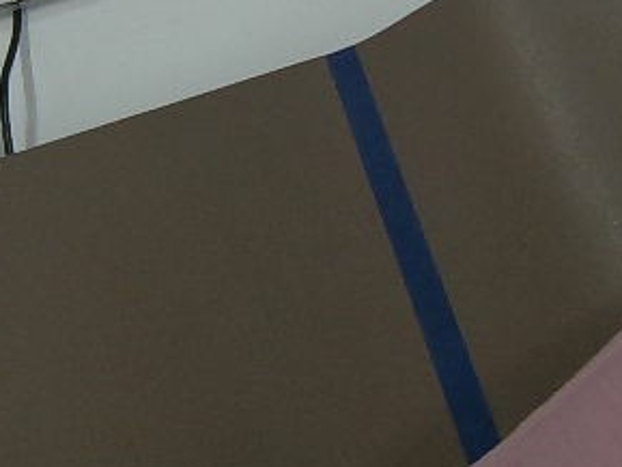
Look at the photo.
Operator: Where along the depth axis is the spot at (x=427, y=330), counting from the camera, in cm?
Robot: approximately 27.8 cm
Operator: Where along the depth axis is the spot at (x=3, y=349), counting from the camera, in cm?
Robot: approximately 30.0 cm
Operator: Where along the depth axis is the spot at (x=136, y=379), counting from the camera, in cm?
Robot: approximately 28.8 cm
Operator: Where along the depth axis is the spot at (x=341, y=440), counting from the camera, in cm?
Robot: approximately 26.9 cm
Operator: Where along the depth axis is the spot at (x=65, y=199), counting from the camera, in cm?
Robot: approximately 31.9 cm
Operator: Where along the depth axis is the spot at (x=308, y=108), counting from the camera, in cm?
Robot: approximately 31.7 cm
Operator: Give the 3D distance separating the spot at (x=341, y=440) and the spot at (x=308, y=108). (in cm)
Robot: approximately 10.6 cm
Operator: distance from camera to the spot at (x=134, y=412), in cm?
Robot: approximately 28.4 cm
